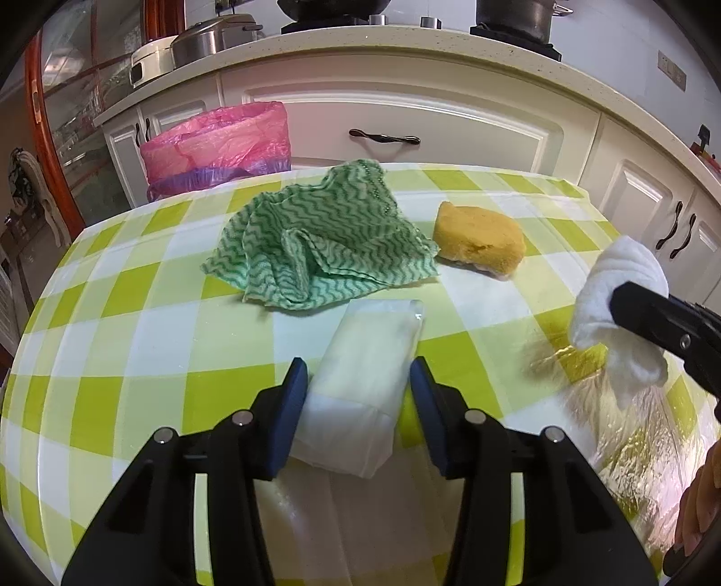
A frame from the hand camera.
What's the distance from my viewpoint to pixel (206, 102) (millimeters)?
456
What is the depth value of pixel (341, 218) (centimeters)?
14.3
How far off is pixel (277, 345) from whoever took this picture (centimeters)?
15.1
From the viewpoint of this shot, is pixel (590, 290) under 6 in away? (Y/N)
Y
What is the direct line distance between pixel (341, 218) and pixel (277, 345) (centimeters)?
7.9
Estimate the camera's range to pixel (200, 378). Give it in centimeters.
13.5
